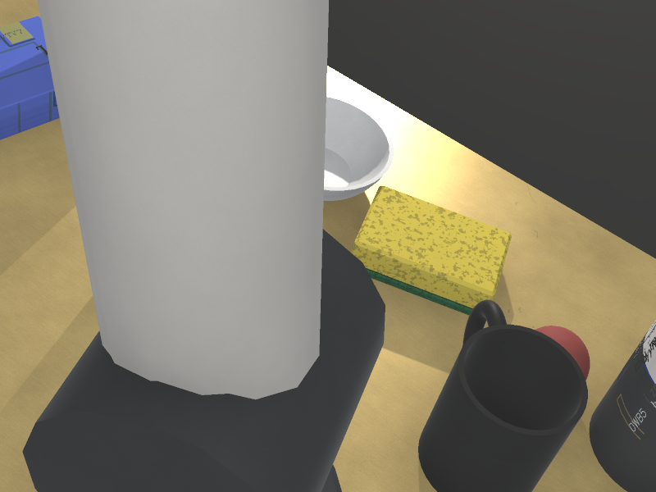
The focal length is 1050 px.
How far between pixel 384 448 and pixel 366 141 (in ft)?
0.76

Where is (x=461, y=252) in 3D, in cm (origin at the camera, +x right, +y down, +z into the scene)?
(8.3, 0.4, 65.3)

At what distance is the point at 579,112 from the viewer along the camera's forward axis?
1107 mm

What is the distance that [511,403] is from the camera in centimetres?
58.9

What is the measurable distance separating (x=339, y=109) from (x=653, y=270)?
0.24 metres

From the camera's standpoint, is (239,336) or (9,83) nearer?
(239,336)

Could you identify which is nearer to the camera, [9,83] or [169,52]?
[169,52]

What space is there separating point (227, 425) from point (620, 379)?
29.3 centimetres

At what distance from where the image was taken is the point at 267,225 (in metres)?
0.33

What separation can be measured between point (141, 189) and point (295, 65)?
5.9 centimetres

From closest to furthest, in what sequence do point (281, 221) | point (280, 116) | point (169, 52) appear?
1. point (169, 52)
2. point (280, 116)
3. point (281, 221)

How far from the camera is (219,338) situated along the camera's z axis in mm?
350

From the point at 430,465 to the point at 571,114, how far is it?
64.2cm

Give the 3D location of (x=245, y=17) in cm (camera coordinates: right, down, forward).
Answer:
(-2.1, -5.9, 27.0)

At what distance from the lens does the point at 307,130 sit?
316mm

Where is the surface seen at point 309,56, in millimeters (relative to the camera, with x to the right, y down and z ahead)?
(-5, -54, 298)

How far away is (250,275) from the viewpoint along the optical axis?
333 mm

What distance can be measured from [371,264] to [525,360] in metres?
0.13

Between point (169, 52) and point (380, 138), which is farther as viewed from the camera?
point (380, 138)

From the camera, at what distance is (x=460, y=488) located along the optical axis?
1.801ft

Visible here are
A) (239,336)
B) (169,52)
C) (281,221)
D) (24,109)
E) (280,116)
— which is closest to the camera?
(169,52)

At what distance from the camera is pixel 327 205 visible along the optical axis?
695 millimetres

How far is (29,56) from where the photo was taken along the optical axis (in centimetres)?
69.6
